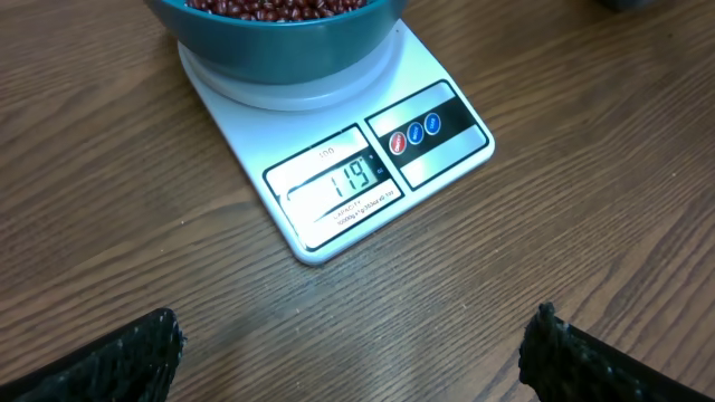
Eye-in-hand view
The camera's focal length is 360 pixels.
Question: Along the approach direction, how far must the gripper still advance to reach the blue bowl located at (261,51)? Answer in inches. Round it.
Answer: Approximately 4 inches.

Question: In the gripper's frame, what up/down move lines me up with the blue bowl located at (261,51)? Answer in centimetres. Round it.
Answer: It's 6 centimetres up in the gripper's frame.

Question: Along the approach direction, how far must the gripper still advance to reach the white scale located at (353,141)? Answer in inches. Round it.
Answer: Approximately 6 inches.

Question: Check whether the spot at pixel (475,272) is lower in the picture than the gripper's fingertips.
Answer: No.

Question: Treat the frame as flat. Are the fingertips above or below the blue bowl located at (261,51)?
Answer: The fingertips appear below the blue bowl located at (261,51) in the frame.

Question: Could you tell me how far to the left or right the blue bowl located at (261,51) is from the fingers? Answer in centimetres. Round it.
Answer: That's 4 centimetres to the left.

